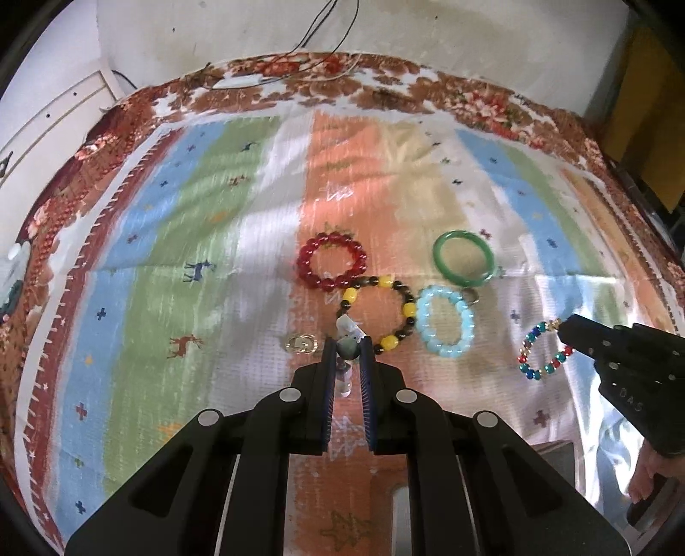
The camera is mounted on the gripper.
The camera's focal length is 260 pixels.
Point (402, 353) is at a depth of 22.0 centimeters.
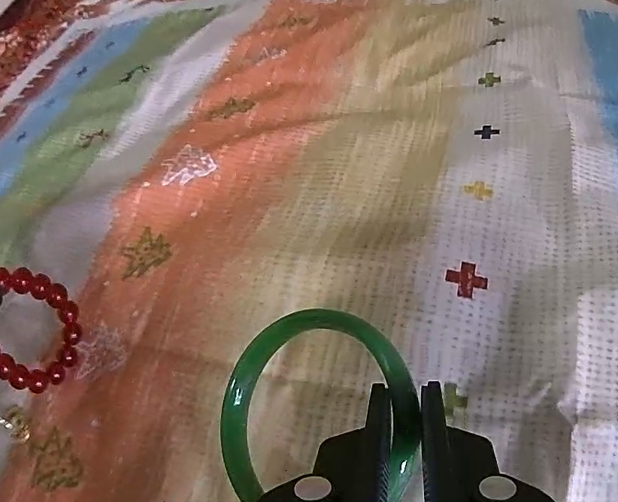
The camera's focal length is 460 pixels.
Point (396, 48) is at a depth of 35.3 centimeters.
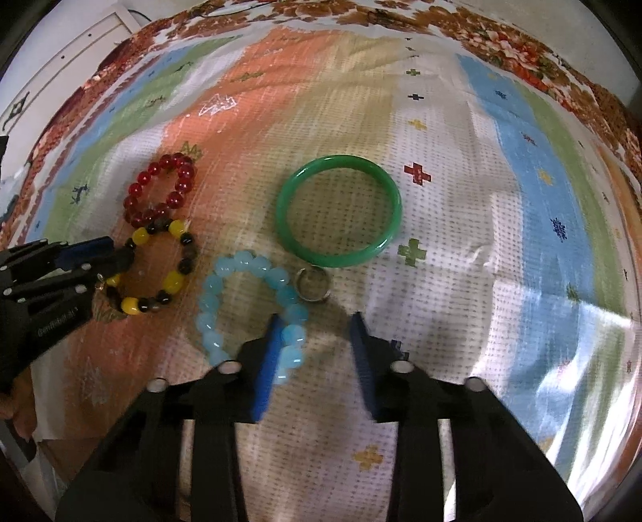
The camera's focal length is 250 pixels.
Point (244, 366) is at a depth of 8.0 centimeters.
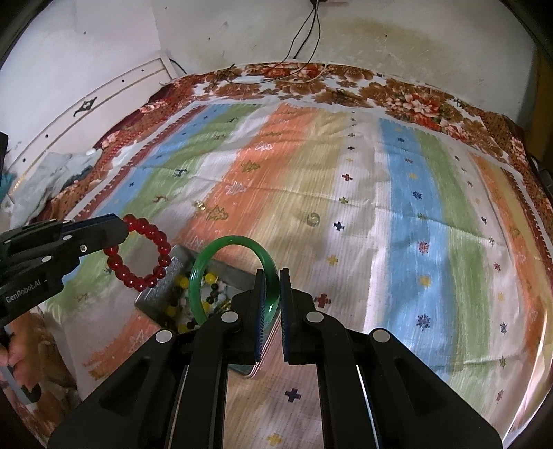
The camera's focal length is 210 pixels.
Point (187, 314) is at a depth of 23.3 centimeters.
